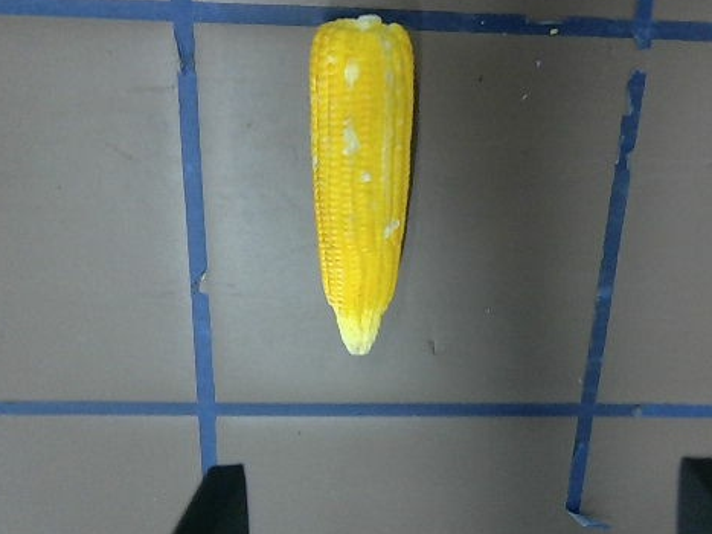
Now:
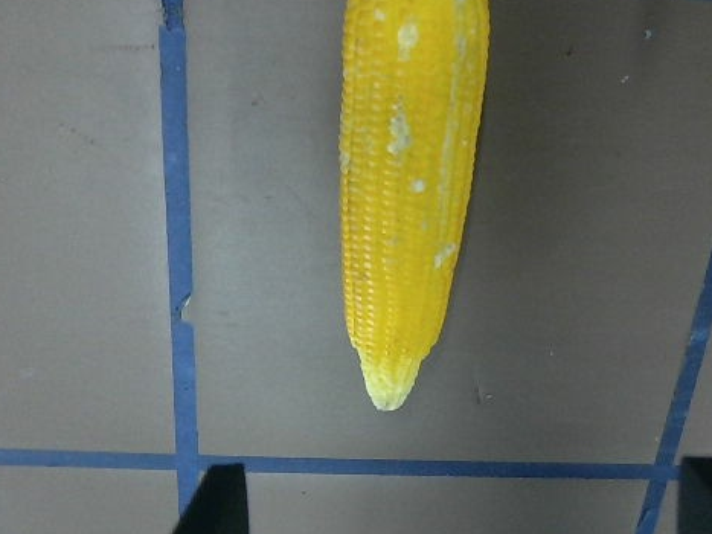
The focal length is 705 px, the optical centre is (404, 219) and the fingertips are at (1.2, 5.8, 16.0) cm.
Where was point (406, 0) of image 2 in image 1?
[348, 48]
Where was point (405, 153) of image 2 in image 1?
[355, 154]
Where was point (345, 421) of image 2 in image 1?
[328, 369]
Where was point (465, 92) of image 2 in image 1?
[396, 110]
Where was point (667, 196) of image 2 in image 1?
[566, 183]
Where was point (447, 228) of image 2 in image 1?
[391, 208]
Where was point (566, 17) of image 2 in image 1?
[475, 54]
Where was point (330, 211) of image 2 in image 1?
[308, 203]
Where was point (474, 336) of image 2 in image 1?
[428, 297]
